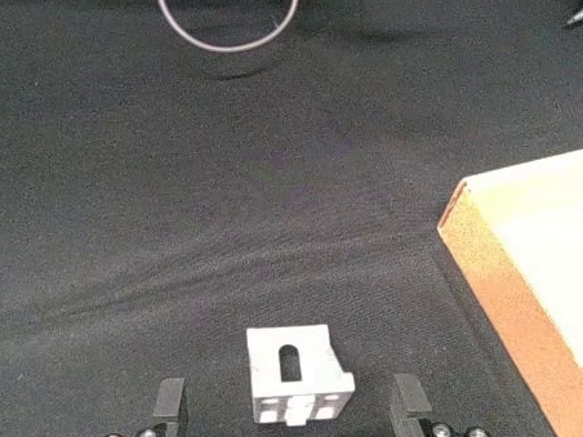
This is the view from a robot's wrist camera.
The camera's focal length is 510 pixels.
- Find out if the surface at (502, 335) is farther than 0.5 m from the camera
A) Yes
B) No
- B)
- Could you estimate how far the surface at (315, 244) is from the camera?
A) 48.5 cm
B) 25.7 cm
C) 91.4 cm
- B)
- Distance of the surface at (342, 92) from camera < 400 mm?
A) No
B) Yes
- B)
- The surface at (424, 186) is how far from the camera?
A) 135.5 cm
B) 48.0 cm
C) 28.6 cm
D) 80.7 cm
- C)
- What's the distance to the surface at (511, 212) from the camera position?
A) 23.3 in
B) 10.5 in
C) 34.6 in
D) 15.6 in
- B)
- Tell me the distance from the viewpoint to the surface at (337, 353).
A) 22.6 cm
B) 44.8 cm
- A)
